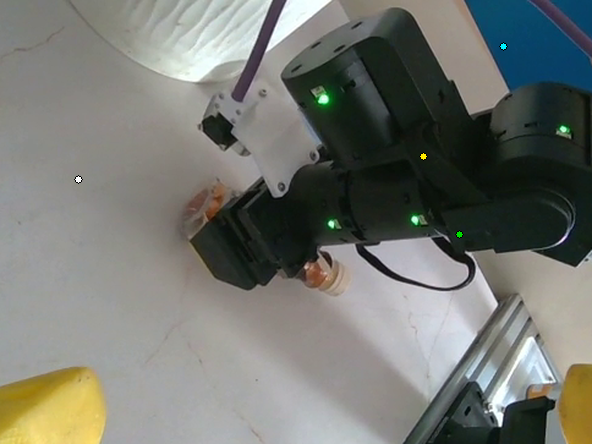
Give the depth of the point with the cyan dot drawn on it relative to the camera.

about 634 mm

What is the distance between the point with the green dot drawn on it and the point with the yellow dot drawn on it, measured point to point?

about 44 mm

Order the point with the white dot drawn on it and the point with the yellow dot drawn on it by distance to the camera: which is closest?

the point with the yellow dot drawn on it

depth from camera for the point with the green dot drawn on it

about 241 mm

